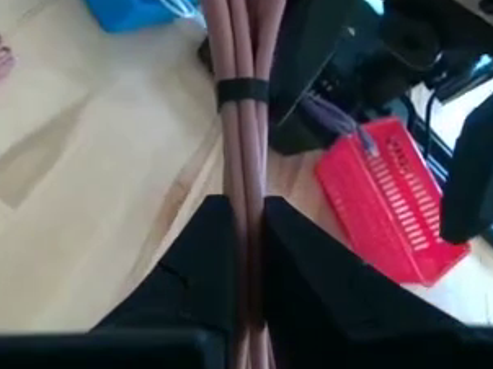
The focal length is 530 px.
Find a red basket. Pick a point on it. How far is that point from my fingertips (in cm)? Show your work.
Where the fingertips would meet: pixel (252, 216), depth ≈ 10.9 cm
Red basket: pixel (407, 257), depth ≈ 46.3 cm
Forward = object depth − fingertip depth = 46.3 − 10.9 = 35.4 cm
Right of the fingertips ≈ 17.0 cm
Down from the fingertips ≈ 9.7 cm
Straight-line distance = √(forward² + right² + down²) = √(35.4² + 17.0² + 9.7²) = 40.5 cm
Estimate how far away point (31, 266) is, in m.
0.317
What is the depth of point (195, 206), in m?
0.415
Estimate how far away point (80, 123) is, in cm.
38.6
